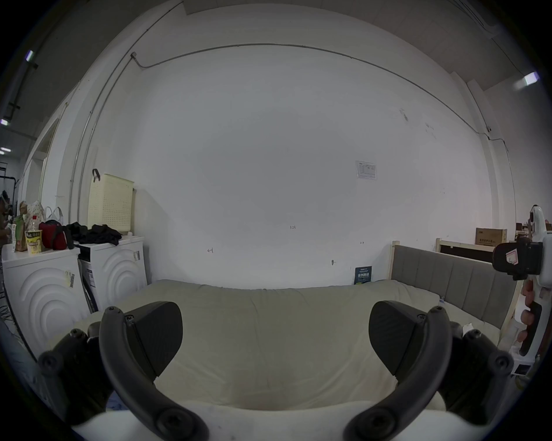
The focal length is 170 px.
The distance from the camera to the point at (390, 268) comes out to 1.24 m.
In camera coordinates, the point at (236, 259) has a depth of 1.25 m.
The distance from the camera to the point at (321, 241) is 1.28 m.
From the lens, the point at (215, 216) is about 1.25 m away.
Straight-line distance, the point at (390, 268) to the point at (236, 259): 1.36 m.
From the viewpoint of this photo, the point at (256, 126) is 1.27 m away.
